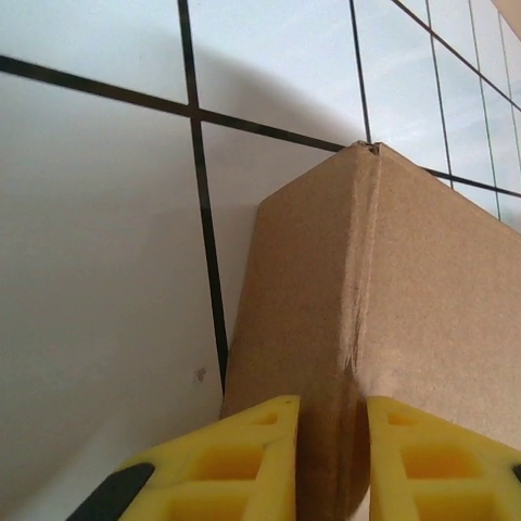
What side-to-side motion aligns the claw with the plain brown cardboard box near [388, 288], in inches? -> Right 0.6 inches
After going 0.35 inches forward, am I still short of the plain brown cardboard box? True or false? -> True
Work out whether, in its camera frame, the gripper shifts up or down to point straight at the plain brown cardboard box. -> Up
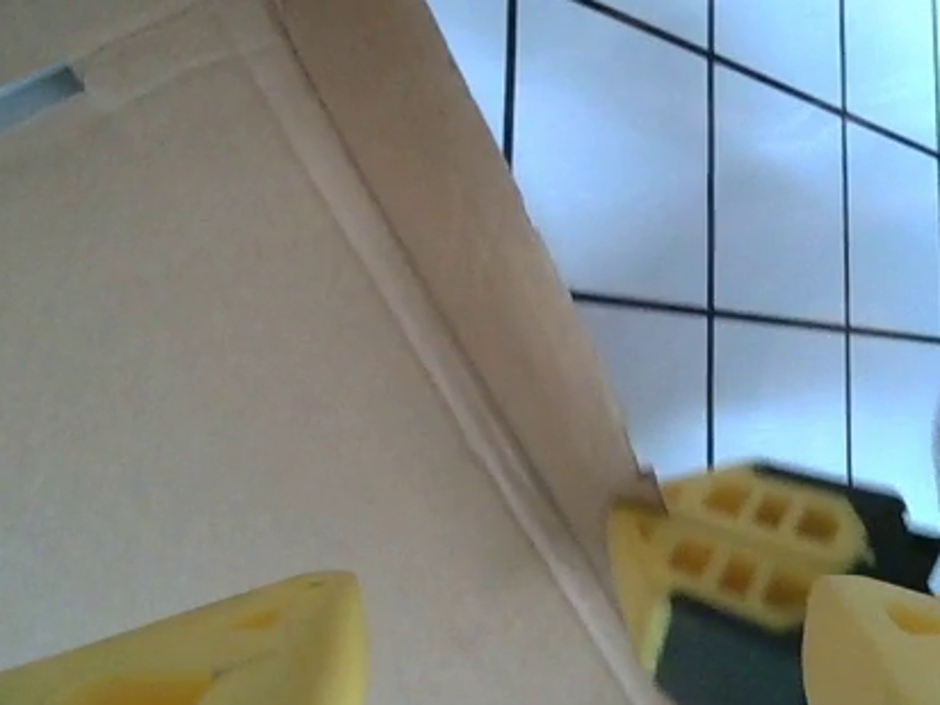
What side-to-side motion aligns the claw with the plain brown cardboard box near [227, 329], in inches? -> Left 3.3 inches
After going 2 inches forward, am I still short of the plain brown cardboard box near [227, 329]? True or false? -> True
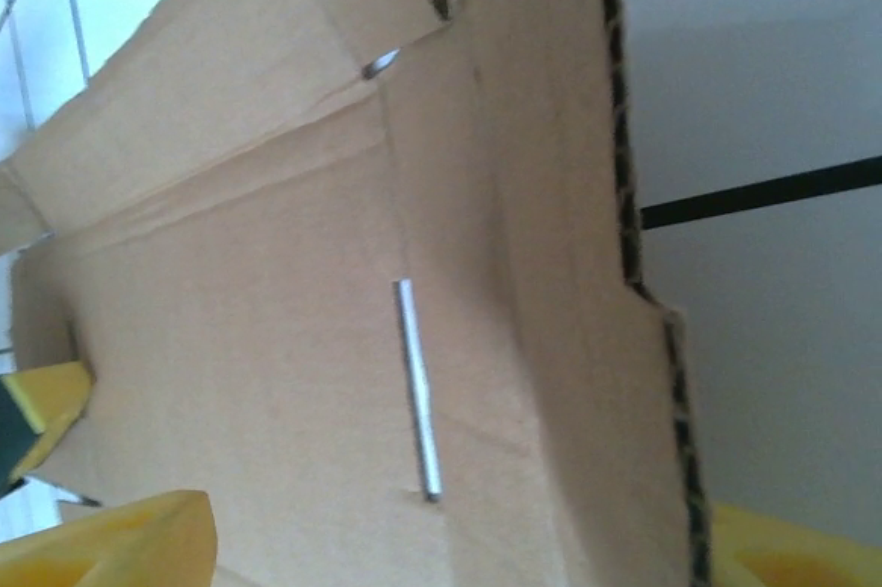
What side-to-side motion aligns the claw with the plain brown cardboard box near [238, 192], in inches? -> Left 2.2 inches
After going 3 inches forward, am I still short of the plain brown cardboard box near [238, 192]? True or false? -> True
